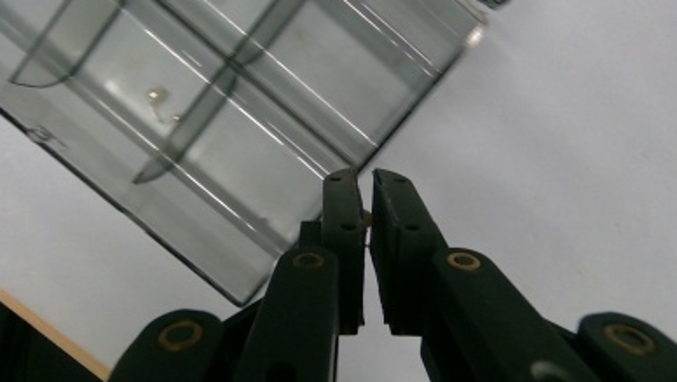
Seen from the camera, the dividers at pixel (x=227, y=75) lies at a depth of 160 millimetres.
Looking through the camera, the spot at (x=135, y=252) is about 172 millimetres away.
The distance from the camera to the spot at (x=239, y=105) is 162 millimetres.
Seen from the camera, the spot at (x=323, y=88) lies at a depth of 161 millimetres.
A straight line from the dividers at pixel (x=227, y=75) to the spot at (x=323, y=88) would be 41 millimetres long.
The distance of the spot at (x=184, y=30) from the spot at (x=135, y=252) is about 101 millimetres.
